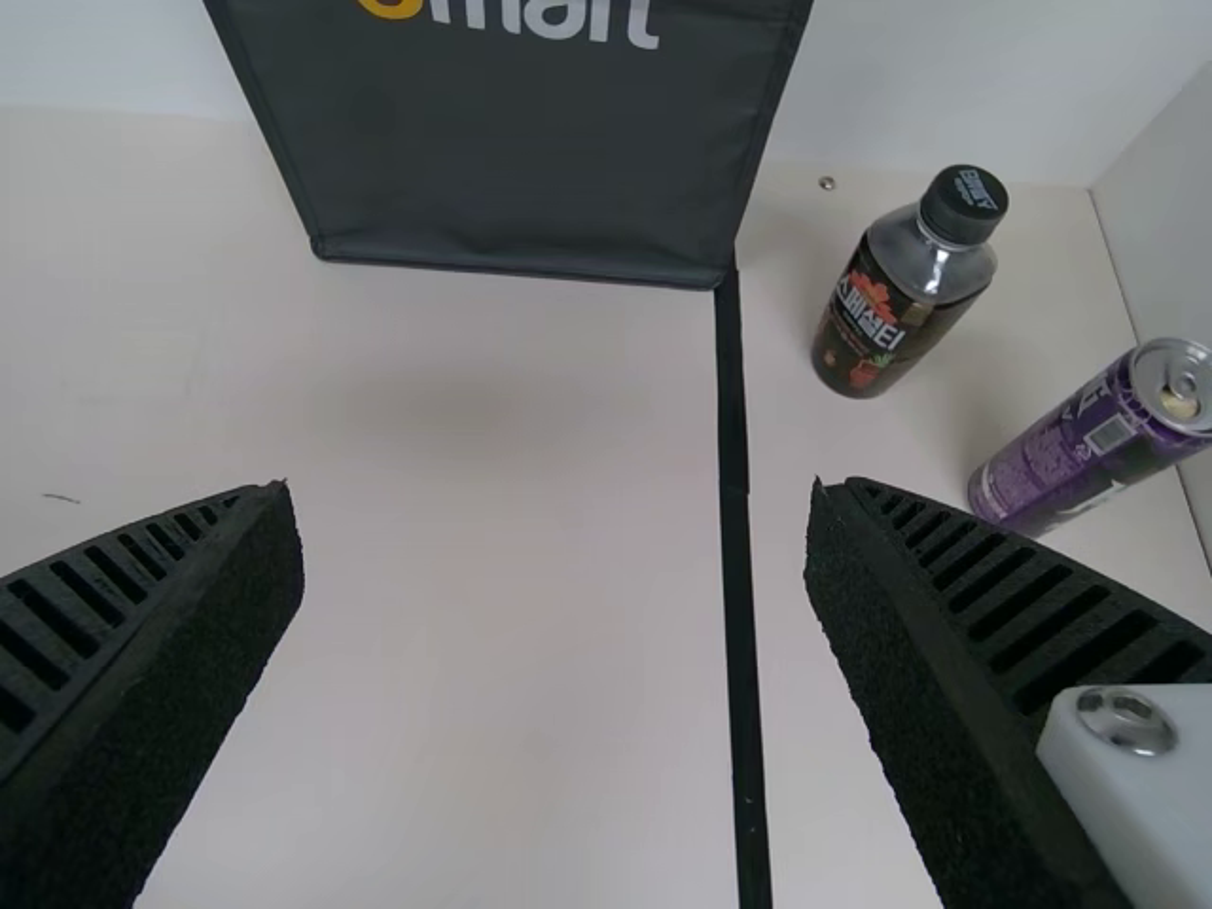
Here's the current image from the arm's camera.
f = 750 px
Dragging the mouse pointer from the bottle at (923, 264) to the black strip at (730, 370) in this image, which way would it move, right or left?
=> Left.
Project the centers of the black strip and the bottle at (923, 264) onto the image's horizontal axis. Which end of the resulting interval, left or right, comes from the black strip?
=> Left.
